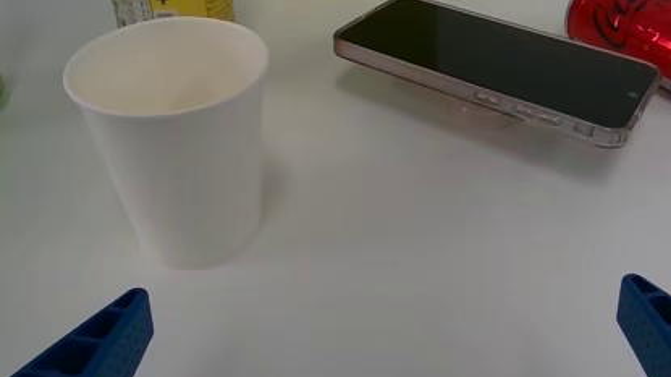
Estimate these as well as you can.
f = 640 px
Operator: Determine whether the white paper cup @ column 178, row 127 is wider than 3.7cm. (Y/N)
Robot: Y
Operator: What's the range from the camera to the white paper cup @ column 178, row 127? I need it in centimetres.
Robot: 20.5
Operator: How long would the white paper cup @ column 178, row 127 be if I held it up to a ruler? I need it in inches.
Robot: 3.8
